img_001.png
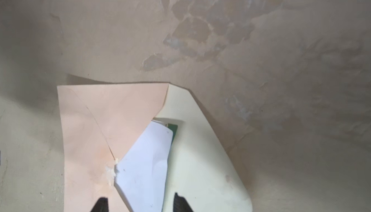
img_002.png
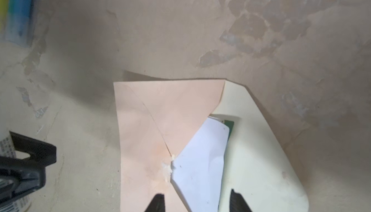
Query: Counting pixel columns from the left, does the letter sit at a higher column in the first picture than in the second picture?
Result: No.
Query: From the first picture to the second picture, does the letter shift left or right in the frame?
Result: Right.
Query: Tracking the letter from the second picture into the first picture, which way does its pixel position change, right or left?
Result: Left.
